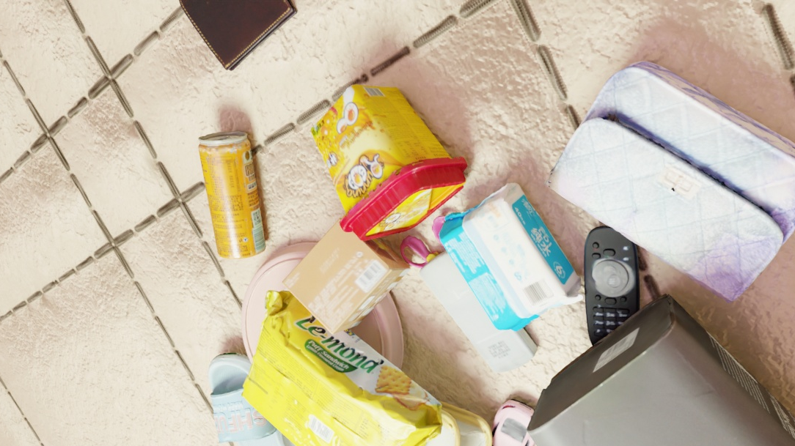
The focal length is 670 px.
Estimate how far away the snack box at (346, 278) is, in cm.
72.1
